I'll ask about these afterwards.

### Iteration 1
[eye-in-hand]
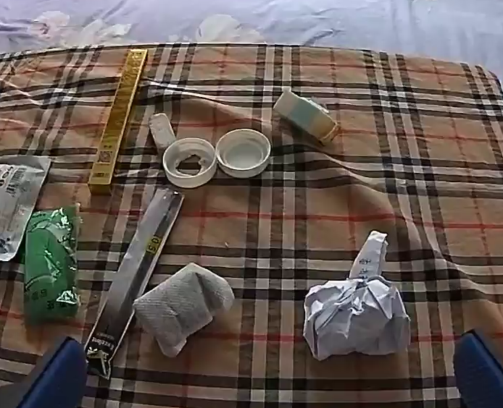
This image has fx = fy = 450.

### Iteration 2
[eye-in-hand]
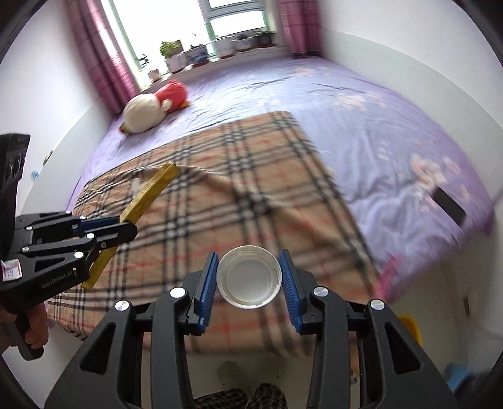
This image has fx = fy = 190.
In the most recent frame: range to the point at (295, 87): 1031 mm.
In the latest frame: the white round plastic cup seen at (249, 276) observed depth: 113 mm.
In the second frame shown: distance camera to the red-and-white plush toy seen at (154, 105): 1018 mm.
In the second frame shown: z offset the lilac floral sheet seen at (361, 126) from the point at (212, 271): 591 mm.
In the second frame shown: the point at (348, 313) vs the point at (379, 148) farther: The point at (379, 148).
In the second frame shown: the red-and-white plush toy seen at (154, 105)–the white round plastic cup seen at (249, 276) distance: 1305 mm.
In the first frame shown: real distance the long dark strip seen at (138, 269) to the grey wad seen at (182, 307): 52 mm.
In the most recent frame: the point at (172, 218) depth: 249 mm.
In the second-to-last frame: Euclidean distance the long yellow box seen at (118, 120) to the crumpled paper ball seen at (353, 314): 240 mm.
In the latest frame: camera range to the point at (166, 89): 1042 mm.
